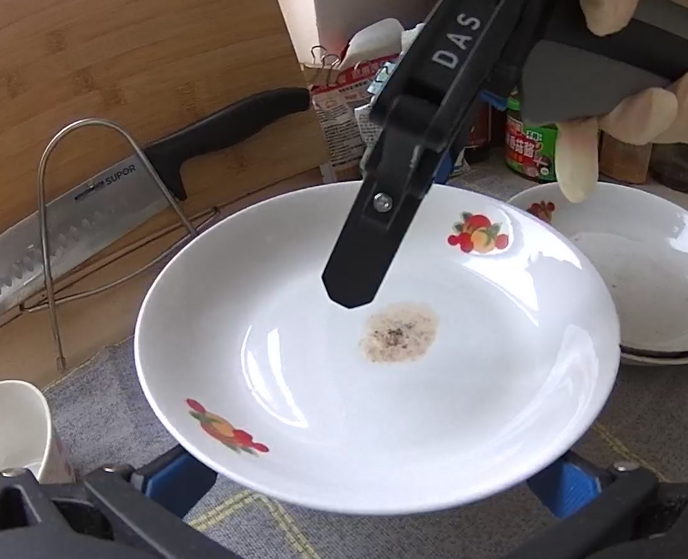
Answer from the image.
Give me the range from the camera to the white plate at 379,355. Around 176 mm.
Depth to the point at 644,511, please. The camera is 72 mm from the point at 644,511.
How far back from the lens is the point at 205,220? 345 mm.
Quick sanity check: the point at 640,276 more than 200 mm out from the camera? Yes
